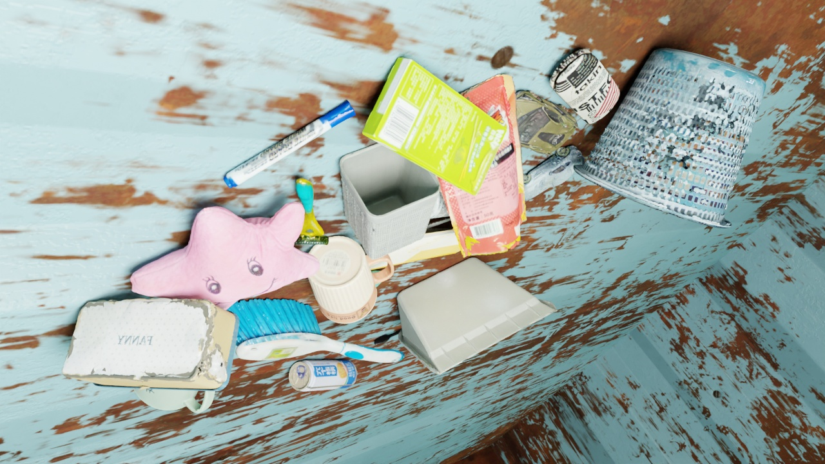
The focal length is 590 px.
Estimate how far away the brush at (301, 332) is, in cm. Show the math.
Edge pixels: (235, 351), (403, 354)
True size across the view ≈ 24.8 cm
Size in the image = √((403 − 235)² + (354 − 351)²) = 168 px
Depth = focal length × true size / size in the image = 590 × 24.8 / 168 = 87.1 cm
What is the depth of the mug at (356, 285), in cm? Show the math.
Edge pixels: (347, 236), (347, 323)
True size across the view ≈ 11.7 cm
Size in the image = 323 − 236 = 87 px
Depth = focal length × true size / size in the image = 590 × 11.7 / 87 = 79.3 cm
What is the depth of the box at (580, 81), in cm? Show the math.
Edge pixels: (561, 61), (611, 109)
True size across the view ≈ 9.0 cm
Size in the image = √((611 − 561)² + (109 − 61)²) = 69 px
Depth = focal length × true size / size in the image = 590 × 9.0 / 69 = 77.0 cm
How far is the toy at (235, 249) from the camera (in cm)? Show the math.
Edge pixels: (131, 286), (304, 222)
True size across the view ≈ 19.7 cm
Size in the image = √((304 − 131)² + (286 − 222)²) = 184 px
Depth = focal length × true size / size in the image = 590 × 19.7 / 184 = 63.2 cm
